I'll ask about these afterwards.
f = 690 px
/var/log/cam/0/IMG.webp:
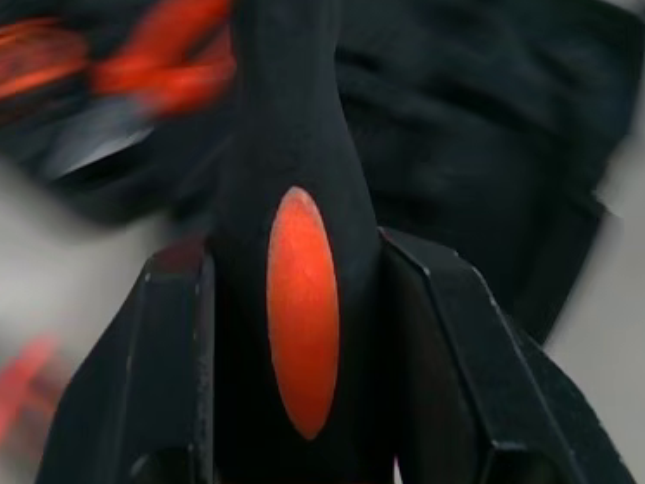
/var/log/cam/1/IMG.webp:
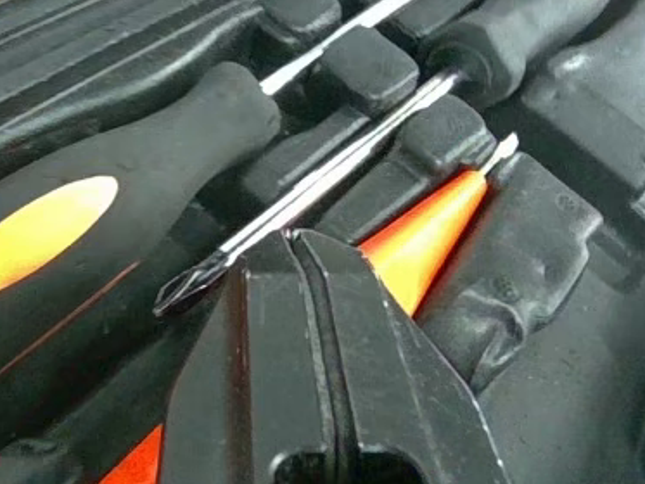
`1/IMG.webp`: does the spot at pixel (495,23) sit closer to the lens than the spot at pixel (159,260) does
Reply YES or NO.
NO
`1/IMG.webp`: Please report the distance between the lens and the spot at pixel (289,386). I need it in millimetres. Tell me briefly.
Around 62 millimeters.
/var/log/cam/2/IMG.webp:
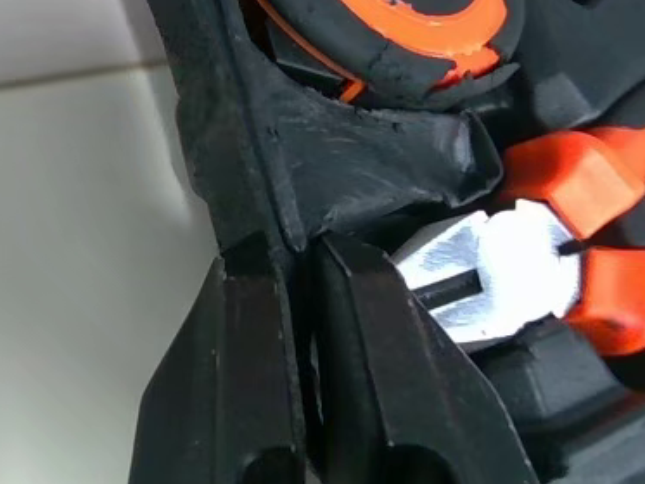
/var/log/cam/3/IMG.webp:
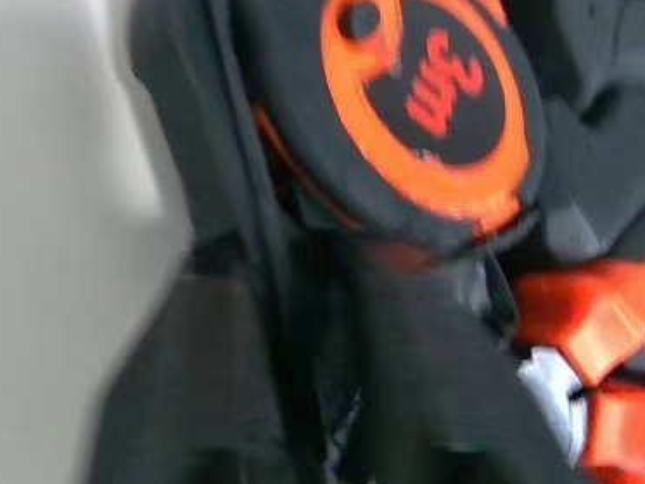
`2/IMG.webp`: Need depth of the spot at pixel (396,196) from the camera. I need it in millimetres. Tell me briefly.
103 millimeters from the camera.
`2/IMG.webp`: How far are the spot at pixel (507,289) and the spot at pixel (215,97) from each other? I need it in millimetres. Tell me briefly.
Roughly 52 millimeters in a straight line.
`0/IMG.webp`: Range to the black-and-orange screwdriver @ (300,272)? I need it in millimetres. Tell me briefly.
Maybe 78 millimeters.
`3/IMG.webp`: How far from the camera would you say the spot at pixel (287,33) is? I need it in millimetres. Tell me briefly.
94 millimeters, roughly.
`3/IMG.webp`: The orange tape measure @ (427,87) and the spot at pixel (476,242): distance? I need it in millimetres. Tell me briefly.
Around 25 millimeters, point to point.
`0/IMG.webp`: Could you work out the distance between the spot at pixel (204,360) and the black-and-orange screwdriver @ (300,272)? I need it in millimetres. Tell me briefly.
Roughly 17 millimeters in a straight line.
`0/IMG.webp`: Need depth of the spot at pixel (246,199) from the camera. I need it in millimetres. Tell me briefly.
It's roughly 84 millimeters from the lens.
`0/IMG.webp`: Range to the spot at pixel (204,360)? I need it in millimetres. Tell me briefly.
Somewhere near 65 millimeters.
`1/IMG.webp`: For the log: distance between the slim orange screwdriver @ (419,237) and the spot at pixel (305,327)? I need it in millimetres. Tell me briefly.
Straight line: 55 millimeters.
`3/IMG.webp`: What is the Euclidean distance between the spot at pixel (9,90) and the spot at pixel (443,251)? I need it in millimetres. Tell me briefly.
About 75 millimeters, straight-line.
